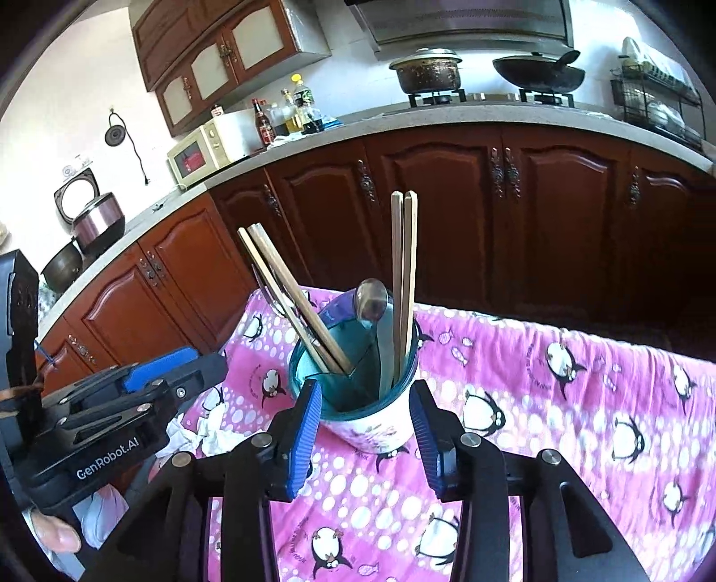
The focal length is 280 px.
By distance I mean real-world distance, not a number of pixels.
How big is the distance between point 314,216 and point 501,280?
70.8 centimetres

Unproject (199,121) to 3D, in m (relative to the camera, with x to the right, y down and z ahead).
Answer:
(-0.984, -1.203, 1.149)

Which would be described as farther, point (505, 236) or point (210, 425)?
point (505, 236)

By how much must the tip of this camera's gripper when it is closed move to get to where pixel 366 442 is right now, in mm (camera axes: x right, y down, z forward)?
(5, 82, 116)

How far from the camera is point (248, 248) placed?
0.219m

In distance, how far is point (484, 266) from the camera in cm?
84.3

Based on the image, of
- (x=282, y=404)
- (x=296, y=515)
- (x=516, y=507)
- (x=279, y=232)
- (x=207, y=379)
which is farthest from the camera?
(x=279, y=232)

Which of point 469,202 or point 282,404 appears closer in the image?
point 282,404

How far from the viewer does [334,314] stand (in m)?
0.279

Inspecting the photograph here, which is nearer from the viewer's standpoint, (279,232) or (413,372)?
(413,372)

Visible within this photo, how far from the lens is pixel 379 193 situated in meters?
0.810

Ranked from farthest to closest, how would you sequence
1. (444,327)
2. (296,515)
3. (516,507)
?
(444,327) → (296,515) → (516,507)

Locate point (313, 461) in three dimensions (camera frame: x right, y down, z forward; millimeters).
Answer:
(-56, 167, 288)

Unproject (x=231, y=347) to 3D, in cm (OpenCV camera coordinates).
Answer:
(-25.0, 5.6, 49.2)

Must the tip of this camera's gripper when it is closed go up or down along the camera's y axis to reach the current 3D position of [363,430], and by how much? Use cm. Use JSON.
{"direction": "down", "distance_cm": 5.5}

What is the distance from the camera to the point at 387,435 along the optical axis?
0.238 meters

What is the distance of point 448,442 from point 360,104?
4.747 feet

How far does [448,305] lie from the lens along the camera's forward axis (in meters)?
1.027

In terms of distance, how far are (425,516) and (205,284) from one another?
124.6 centimetres

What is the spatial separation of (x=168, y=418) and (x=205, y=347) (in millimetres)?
1248

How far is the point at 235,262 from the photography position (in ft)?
4.142

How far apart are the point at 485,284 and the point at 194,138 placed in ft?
5.087

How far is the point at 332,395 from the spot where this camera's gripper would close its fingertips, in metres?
0.154

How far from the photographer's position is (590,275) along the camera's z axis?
666mm

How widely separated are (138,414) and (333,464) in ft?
0.804

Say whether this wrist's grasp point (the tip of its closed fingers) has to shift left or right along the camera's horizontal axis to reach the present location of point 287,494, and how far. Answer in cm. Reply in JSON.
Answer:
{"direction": "left", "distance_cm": 2.1}

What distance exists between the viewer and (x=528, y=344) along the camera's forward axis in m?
0.267
